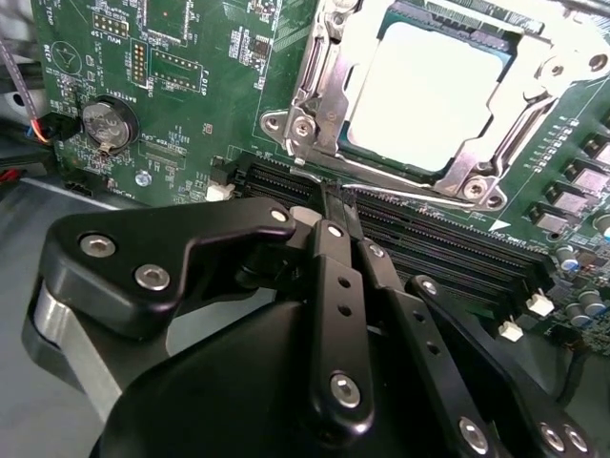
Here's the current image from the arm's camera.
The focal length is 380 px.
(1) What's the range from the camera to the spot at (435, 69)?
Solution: 4.7 in
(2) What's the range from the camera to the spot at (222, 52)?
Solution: 5.3 in
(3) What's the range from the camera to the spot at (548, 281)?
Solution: 6.1 in
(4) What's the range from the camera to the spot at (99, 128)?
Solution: 6.1 in
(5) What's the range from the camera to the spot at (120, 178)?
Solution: 7.0 in
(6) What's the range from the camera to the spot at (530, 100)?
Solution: 4.8 in
